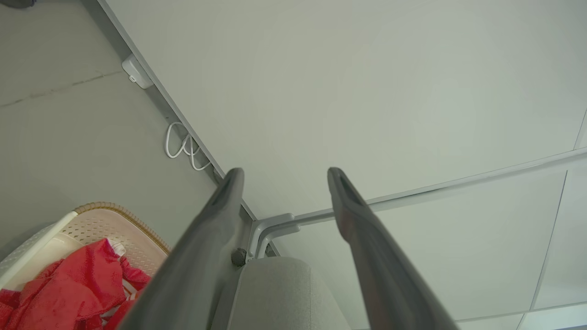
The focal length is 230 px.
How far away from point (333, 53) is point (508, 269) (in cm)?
130.8

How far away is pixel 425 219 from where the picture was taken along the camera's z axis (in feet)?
2.96

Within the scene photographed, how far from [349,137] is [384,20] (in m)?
0.33

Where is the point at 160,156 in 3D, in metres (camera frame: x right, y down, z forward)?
(-0.413, -0.007, 0.686)

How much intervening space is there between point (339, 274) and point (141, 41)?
128.6cm

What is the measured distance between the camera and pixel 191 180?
0.79 metres

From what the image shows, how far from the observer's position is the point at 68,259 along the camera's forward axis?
36.1 cm

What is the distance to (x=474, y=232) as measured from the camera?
91.2 centimetres

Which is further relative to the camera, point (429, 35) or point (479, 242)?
point (479, 242)

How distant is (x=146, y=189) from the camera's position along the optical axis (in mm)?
607

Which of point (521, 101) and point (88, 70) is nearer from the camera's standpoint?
point (88, 70)

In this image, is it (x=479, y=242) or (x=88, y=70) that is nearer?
(x=88, y=70)

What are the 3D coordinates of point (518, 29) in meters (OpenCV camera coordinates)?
(0.558, -0.323, 0.519)

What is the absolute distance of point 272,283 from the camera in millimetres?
640

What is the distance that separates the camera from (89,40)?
1.837 ft

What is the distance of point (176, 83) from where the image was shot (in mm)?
661

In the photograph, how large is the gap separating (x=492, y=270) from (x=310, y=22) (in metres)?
1.36

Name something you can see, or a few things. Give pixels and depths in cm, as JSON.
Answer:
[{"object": "clothing", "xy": [69, 289], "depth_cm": 31.8}, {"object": "basket", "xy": [115, 213], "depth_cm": 37.2}]
